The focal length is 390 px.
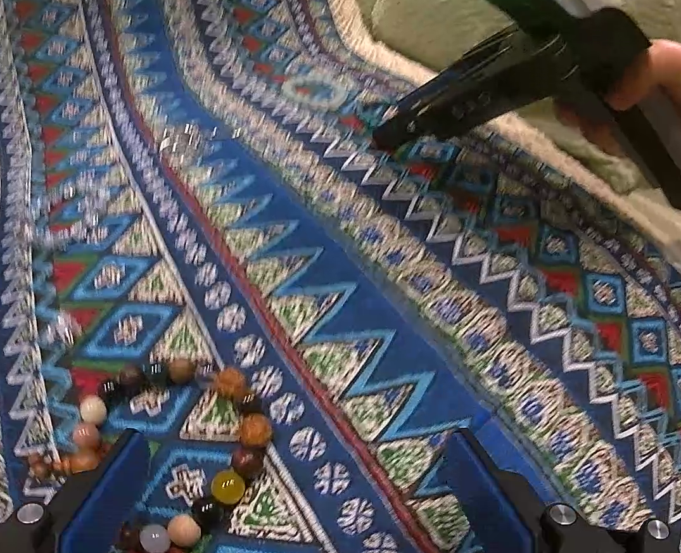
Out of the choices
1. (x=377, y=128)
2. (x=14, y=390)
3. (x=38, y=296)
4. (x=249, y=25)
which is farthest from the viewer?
(x=249, y=25)

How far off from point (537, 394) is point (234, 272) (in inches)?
5.51

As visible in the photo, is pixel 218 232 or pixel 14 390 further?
pixel 218 232

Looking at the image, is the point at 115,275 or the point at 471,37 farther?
the point at 471,37

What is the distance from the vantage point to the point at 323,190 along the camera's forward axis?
21.3 centimetres

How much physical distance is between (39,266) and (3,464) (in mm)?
111

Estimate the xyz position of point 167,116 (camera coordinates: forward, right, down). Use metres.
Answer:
(0.273, -0.133, -0.133)

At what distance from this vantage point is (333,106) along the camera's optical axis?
288 mm

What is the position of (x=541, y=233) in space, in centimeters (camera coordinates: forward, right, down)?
(20.3, 11.6, -2.8)

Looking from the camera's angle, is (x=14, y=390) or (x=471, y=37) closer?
(x=14, y=390)

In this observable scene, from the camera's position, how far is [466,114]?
0.166 metres

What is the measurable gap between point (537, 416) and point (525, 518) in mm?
75

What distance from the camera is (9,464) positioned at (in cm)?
9.8

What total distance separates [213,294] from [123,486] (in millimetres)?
94

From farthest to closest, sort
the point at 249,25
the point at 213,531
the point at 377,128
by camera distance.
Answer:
the point at 249,25 → the point at 377,128 → the point at 213,531

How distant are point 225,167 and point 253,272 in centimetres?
9.0

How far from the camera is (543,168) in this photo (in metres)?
0.255

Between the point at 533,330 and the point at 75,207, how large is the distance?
26.0cm

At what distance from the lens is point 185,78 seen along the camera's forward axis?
1.023 ft

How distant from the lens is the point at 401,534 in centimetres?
10.2

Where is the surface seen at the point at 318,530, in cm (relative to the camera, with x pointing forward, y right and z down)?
(10.2, -0.5, 7.8)

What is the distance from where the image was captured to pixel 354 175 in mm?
225

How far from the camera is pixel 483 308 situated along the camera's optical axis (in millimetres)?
164
